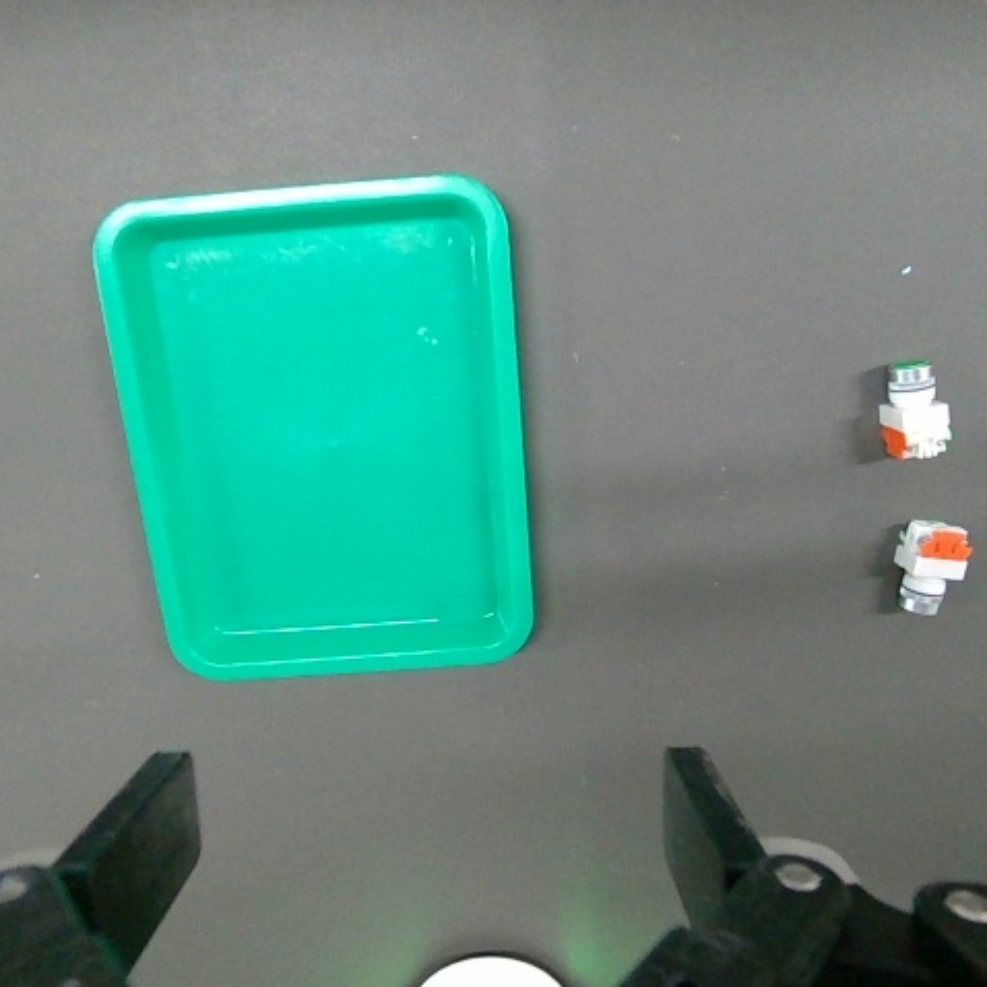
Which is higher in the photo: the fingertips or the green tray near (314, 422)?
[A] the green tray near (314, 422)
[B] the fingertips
[A]
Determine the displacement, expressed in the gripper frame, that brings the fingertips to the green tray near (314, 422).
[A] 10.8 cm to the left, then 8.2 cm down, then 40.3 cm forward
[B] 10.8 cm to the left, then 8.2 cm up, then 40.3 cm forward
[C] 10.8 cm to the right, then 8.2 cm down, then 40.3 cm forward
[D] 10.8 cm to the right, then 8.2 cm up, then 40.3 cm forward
[B]
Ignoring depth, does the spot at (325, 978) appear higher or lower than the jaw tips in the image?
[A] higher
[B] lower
[B]
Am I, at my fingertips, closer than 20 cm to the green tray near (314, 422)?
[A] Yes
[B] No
[B]
